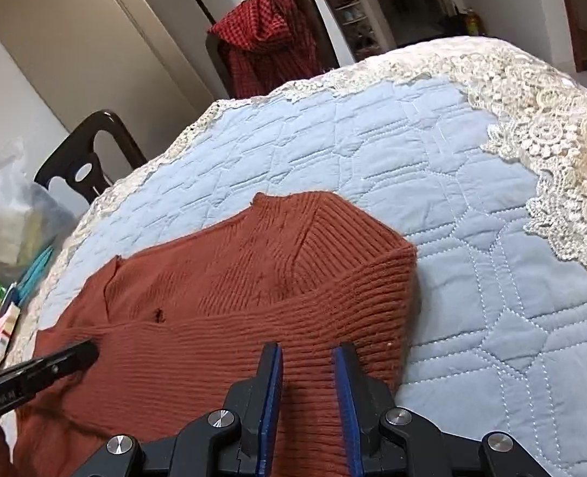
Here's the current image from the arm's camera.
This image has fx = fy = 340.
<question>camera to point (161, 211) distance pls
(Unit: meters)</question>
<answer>0.356 meters.</answer>
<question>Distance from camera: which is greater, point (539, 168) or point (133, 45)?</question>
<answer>Point (133, 45).</answer>
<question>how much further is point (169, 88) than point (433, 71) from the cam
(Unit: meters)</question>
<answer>0.702 meters.</answer>
